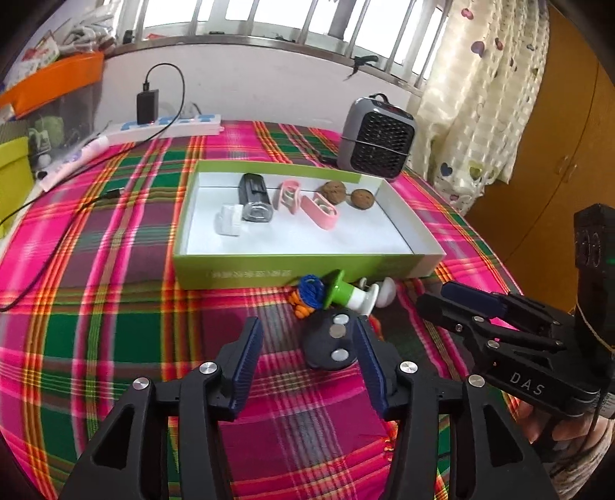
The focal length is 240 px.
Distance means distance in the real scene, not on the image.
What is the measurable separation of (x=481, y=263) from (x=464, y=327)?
256 mm

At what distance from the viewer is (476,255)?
0.302 m

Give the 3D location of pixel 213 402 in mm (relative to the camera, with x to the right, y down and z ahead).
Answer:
(-31, 46, 63)

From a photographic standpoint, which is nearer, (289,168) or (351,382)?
(351,382)

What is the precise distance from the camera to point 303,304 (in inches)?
6.33

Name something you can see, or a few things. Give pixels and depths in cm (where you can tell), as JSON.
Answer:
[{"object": "small cap", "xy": [230, 219], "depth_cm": 18.4}, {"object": "shallow box", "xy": [269, 269], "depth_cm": 15.8}, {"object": "cylinder", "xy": [254, 200], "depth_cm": 21.2}, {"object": "coiled band", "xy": [310, 292]}]

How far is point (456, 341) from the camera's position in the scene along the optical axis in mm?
183

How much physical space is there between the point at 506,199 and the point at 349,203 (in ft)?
3.121

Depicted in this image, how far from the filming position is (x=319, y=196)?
0.254 metres

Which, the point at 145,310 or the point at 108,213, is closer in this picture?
the point at 145,310

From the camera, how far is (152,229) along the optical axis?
0.602ft

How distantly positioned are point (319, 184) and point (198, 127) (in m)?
0.264

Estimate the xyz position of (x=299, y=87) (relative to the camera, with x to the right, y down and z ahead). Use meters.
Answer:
(-0.020, -0.452, 0.492)

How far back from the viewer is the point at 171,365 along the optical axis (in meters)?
0.118

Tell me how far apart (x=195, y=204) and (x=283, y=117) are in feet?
1.516

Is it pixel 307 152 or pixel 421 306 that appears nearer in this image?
pixel 421 306

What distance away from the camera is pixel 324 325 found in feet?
0.486

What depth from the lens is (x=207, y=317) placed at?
0.147 metres
